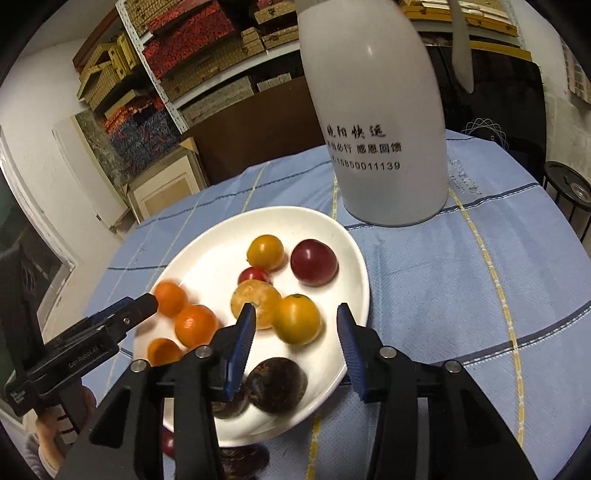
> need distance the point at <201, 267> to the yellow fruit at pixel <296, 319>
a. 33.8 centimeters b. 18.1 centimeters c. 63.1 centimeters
b. 18.1 centimeters
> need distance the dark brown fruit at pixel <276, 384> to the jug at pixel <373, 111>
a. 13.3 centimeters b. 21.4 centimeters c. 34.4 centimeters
b. 21.4 centimeters
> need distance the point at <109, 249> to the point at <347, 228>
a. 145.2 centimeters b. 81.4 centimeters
a. 145.2 centimeters
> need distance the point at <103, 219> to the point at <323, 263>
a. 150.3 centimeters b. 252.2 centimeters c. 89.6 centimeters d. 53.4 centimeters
a. 150.3 centimeters
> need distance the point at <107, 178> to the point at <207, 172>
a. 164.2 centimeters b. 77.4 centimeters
b. 77.4 centimeters
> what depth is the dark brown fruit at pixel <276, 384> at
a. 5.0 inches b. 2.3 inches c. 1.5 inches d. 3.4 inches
a. 5.0 inches
